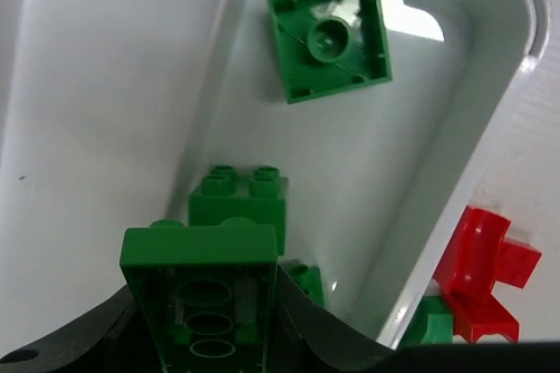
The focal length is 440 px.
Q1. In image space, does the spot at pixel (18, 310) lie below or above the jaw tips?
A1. below

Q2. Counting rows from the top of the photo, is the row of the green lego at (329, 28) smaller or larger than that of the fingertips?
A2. smaller

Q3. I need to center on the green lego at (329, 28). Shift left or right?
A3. right

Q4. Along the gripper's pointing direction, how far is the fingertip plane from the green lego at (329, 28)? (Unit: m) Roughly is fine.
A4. about 0.04m

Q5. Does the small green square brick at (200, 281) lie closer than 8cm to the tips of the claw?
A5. yes

